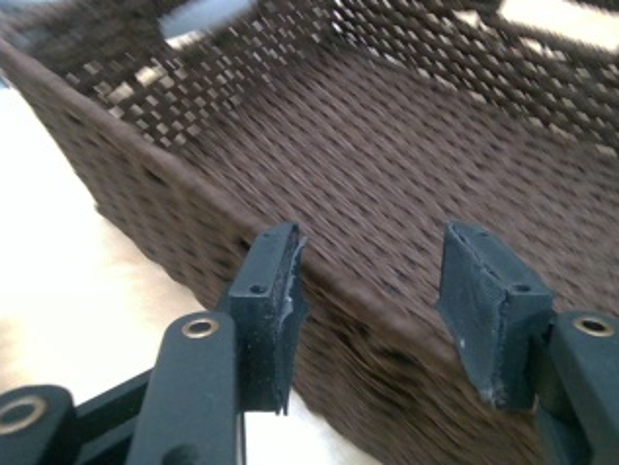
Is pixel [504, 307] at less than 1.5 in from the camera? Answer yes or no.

No

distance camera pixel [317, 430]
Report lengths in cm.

Approximately 19.9 cm

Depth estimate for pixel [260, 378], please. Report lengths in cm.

Approximately 7.7 cm

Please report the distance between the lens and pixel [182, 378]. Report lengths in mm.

Approximately 60 mm

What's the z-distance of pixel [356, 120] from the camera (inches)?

Approximately 12.6 in

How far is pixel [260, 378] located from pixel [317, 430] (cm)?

Approximately 13.9 cm

